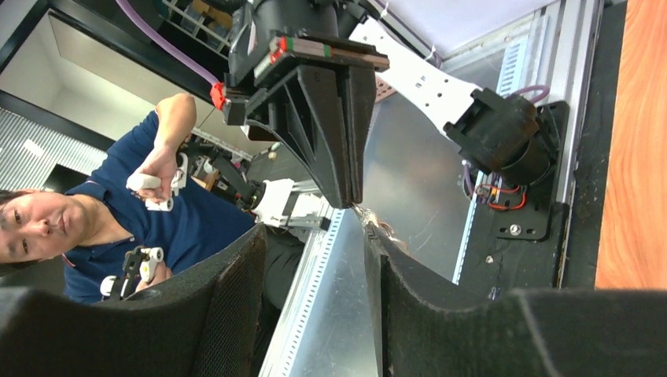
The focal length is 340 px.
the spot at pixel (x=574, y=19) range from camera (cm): 50.4
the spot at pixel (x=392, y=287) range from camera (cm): 8.6
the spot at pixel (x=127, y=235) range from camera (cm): 97.6
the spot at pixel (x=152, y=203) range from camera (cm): 81.7
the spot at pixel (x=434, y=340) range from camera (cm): 5.4
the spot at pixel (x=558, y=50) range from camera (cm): 50.4
